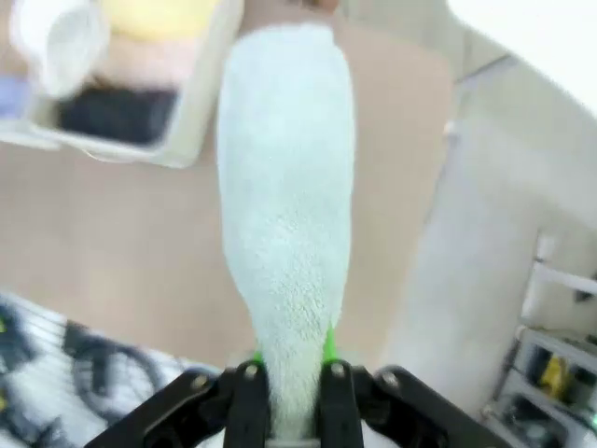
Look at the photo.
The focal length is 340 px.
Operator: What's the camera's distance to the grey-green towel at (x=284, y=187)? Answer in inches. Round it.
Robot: The grey-green towel at (x=284, y=187) sits about 5 inches away.
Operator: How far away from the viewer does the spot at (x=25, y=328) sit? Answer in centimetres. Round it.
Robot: I'd estimate 59 centimetres.
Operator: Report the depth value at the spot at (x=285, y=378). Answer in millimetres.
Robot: About 103 millimetres from the camera.
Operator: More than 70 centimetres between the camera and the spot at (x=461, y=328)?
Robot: Yes.
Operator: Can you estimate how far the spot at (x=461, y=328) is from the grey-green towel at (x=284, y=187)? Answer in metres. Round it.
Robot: approx 1.72 metres
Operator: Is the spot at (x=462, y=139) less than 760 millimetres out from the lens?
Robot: No.
